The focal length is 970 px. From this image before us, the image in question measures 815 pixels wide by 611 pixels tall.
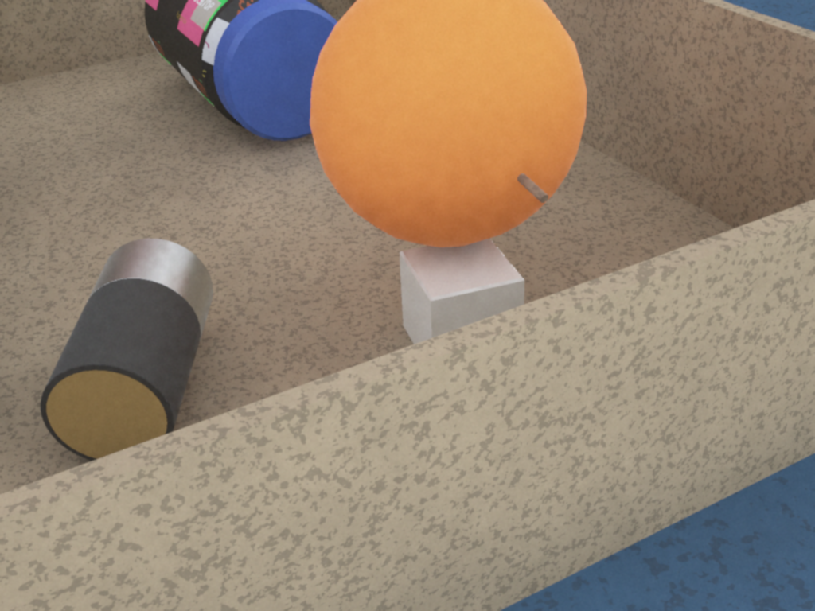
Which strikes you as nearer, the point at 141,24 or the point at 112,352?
the point at 112,352

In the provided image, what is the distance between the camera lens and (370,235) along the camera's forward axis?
0.35 metres

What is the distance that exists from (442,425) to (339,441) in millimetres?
21

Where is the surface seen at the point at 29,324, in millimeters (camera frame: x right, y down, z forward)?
(-120, 6, 309)

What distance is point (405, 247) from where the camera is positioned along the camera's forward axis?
338 mm

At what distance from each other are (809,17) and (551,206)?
265mm

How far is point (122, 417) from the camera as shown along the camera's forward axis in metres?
0.24

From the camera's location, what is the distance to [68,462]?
10.02 inches

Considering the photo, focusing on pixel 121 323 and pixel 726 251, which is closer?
pixel 726 251

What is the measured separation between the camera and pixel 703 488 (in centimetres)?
23.1

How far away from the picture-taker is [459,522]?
191 millimetres

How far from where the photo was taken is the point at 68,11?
19.18 inches

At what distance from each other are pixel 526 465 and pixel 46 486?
9.1cm

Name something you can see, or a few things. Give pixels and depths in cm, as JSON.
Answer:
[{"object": "cube", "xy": [455, 287], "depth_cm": 26.6}, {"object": "jar", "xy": [246, 56], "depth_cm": 38.1}]

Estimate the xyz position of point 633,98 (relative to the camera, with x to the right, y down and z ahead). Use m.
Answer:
(0.085, -0.078, 0.366)

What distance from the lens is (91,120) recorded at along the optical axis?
445 millimetres

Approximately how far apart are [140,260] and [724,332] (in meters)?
0.16

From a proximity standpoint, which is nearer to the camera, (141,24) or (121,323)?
(121,323)
